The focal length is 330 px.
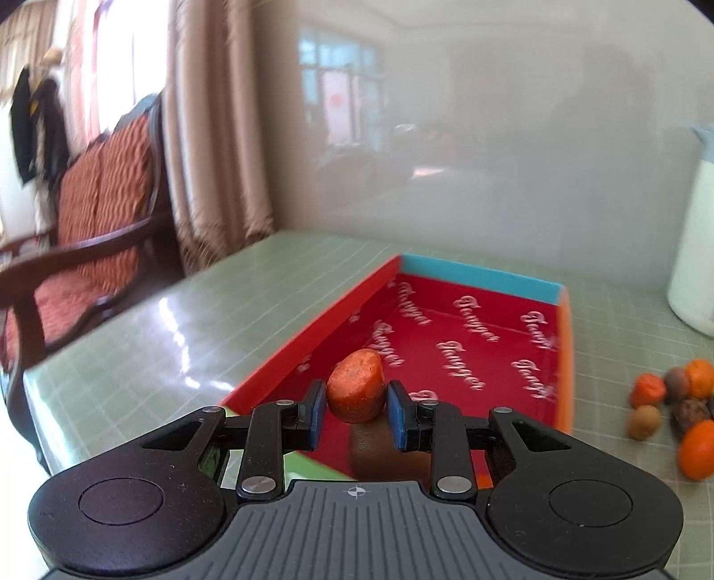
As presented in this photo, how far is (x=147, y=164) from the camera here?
64.1 cm

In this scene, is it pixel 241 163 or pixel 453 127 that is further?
pixel 241 163

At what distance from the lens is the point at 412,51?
0.41 metres

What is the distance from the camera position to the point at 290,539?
0.05 metres

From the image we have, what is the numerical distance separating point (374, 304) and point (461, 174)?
0.996 ft

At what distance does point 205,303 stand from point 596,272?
1.850ft

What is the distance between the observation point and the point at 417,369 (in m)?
0.27

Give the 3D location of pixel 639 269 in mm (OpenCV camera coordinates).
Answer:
(437, -59, 372)

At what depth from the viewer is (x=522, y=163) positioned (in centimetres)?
41.5

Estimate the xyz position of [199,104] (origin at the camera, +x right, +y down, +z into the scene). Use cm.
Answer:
(-29.9, -39.0, 49.8)

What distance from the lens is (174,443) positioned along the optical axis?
0.248 feet

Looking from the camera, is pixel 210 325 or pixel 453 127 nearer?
pixel 210 325

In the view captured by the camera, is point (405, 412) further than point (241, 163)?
No

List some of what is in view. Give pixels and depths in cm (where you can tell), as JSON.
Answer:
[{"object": "brown round fruit", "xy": [379, 451]}, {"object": "cream jug", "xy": [694, 250]}, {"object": "red box", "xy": [464, 343], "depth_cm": 28.9}]

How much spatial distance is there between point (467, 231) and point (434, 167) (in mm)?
117

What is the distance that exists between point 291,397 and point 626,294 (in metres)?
0.45

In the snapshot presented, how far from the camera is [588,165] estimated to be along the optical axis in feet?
1.19

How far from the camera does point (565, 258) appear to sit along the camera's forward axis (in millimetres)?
439
